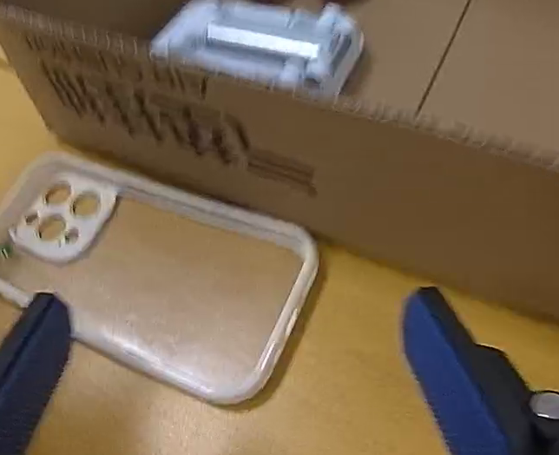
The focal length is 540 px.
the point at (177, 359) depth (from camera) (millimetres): 192
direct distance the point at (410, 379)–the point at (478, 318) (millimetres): 34
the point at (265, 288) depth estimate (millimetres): 203
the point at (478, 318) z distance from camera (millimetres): 185
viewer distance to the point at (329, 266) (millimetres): 206
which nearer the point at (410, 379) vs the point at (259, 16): point at (410, 379)
